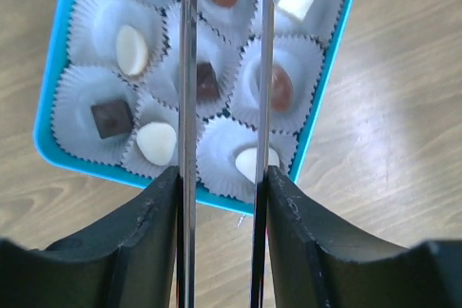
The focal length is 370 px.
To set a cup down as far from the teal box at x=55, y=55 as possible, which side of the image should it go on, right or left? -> right
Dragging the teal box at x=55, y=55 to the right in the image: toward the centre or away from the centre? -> toward the centre
